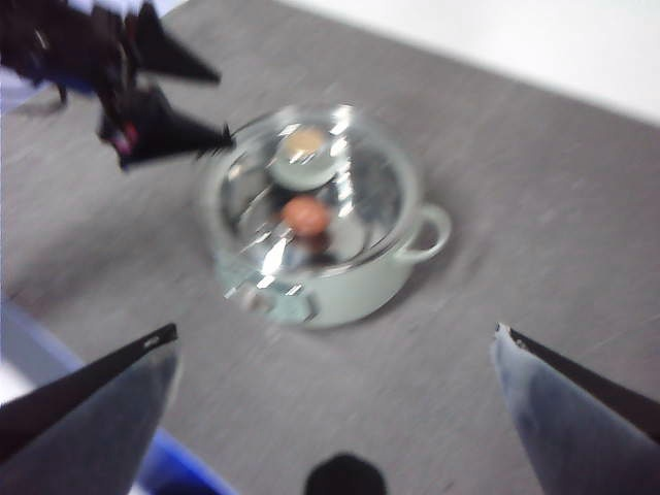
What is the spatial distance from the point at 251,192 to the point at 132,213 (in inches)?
7.75

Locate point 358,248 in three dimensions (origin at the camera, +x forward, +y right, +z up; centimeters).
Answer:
(59.4, 2.6, -0.2)

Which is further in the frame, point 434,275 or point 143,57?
point 434,275

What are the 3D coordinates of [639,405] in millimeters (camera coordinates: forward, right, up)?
(88, 57, -30)

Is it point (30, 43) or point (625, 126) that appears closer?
point (30, 43)

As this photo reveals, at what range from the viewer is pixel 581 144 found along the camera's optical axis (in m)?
0.705

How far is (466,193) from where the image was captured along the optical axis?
26.05 inches

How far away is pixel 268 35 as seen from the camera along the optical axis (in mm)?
909

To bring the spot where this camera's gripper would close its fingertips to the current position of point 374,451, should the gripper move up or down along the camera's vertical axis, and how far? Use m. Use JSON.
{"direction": "down", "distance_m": 0.182}

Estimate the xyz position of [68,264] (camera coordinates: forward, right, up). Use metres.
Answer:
(0.615, -0.354, -0.024)

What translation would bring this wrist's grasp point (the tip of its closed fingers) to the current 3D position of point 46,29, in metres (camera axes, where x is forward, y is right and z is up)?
(0.215, -0.218, 0.189)

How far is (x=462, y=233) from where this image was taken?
2.047 feet

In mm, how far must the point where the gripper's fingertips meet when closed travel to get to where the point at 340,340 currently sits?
418

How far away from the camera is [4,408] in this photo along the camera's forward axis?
0.082m

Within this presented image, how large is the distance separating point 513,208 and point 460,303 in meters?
0.171

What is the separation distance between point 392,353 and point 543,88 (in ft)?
1.784

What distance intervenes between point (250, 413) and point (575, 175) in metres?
0.546

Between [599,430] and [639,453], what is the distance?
10mm

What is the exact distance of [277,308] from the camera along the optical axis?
483 mm

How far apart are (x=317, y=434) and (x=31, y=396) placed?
43.3 centimetres

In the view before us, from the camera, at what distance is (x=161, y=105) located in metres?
0.403

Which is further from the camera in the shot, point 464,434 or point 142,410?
point 464,434

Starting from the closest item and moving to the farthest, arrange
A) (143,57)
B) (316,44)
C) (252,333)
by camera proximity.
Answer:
1. (143,57)
2. (252,333)
3. (316,44)

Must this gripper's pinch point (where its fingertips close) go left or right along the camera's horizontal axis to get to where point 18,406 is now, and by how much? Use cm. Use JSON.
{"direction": "left", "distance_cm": 5.7}

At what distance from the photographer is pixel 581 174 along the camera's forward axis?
672 mm

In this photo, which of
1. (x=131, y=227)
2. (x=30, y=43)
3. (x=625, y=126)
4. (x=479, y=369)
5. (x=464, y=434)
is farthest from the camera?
(x=625, y=126)

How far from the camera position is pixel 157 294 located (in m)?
0.586
